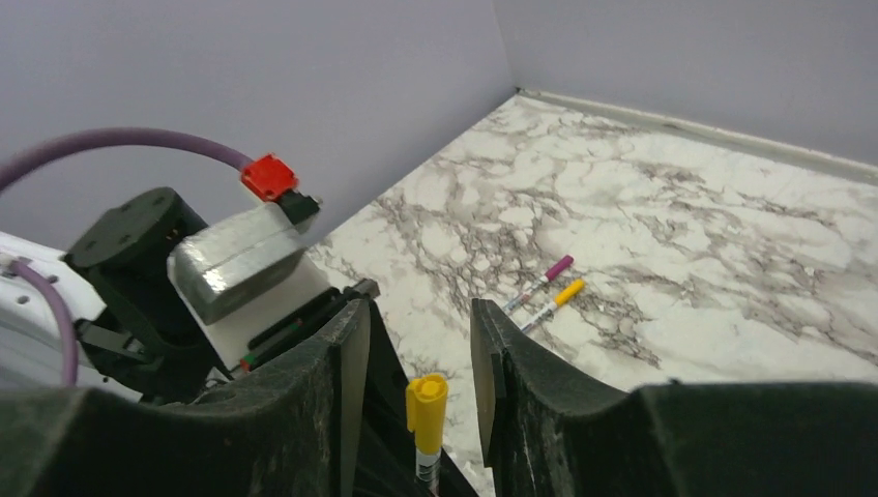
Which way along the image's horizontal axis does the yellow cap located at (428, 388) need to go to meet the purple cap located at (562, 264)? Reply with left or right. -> Right.
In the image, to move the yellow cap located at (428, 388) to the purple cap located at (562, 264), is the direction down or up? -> Up.
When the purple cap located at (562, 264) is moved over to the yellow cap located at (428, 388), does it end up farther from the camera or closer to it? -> Closer.
